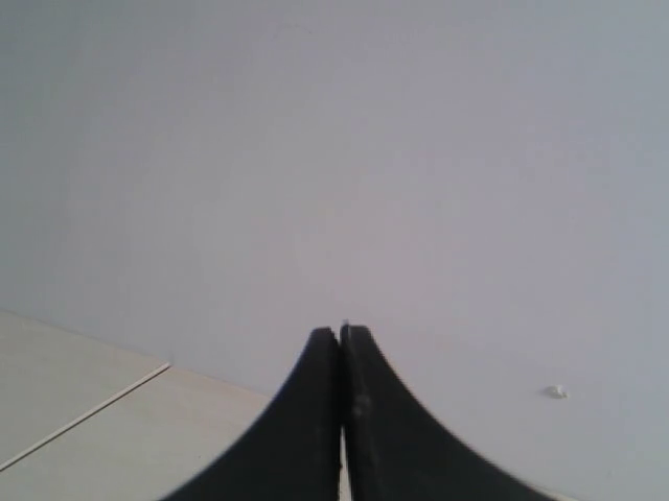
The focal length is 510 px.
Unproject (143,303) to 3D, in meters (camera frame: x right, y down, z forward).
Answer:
(-0.277, 0.112, 0.759)

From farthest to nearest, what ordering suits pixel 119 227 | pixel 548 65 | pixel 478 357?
pixel 119 227, pixel 478 357, pixel 548 65

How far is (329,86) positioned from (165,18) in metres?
0.239

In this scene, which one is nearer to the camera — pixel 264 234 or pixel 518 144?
pixel 518 144

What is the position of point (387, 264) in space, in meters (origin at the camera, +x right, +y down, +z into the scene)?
(0.070, 0.048, 0.657)

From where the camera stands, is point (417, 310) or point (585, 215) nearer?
point (585, 215)

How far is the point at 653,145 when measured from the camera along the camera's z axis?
561mm

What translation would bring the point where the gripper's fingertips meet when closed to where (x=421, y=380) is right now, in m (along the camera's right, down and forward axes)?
(0.114, 0.168, 0.552)

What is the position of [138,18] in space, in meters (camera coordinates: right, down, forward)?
(-0.256, -0.276, 0.686)

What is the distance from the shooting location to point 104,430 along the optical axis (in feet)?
1.860

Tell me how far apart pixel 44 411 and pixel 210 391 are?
0.666 ft

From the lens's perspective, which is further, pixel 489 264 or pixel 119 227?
pixel 119 227

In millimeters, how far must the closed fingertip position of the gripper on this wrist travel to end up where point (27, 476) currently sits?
486

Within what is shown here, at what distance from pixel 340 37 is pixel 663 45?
0.349 m

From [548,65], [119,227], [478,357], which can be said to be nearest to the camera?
[548,65]

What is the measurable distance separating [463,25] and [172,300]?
20.84 inches

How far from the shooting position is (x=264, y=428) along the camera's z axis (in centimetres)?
7.7

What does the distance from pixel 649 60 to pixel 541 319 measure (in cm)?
30.9

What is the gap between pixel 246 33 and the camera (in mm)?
654

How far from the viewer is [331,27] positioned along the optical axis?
2.055ft

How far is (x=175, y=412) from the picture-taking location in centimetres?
63.5

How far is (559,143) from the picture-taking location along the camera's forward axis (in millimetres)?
584

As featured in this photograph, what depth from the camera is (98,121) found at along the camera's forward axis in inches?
28.64

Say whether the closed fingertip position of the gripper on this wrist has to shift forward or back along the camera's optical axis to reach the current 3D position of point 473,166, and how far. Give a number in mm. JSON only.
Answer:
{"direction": "forward", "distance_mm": 492}

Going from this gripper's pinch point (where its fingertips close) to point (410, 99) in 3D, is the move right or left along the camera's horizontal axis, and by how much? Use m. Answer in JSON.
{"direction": "right", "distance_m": 0.091}

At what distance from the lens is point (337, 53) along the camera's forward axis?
63.0 cm
